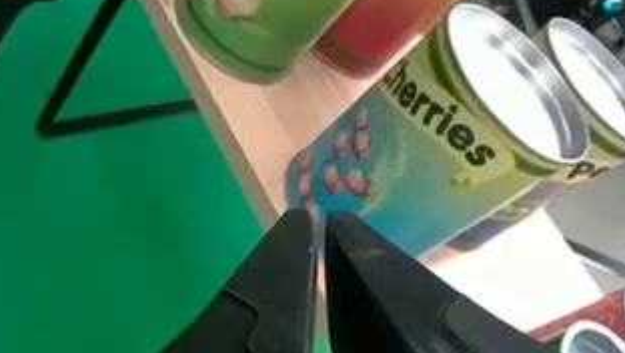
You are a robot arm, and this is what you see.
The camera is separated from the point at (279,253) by 88 mm.
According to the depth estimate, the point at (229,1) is 276 mm from the camera.
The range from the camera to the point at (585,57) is 303 mm.
